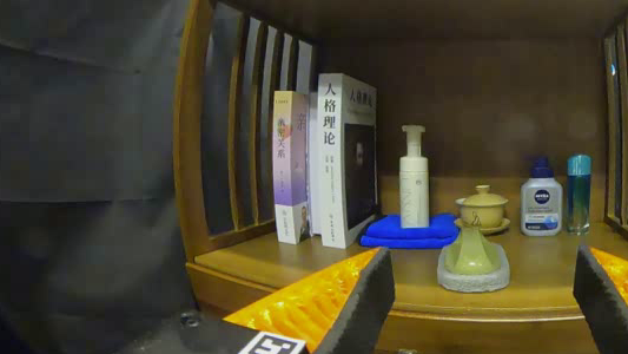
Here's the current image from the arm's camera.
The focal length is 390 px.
| farther object (point [402, 164] | point [425, 335]) | Point [402, 164] |
| distance the closed wooden drawer at [482, 351] to point [402, 164] | 0.339 m |
| the closed wooden drawer at [482, 351] depth value | 0.305 m |
| greater camera distance (point [467, 48], point [339, 107]) | Point [467, 48] |
| point [422, 290] compared to point [334, 28], nearer | Point [422, 290] |
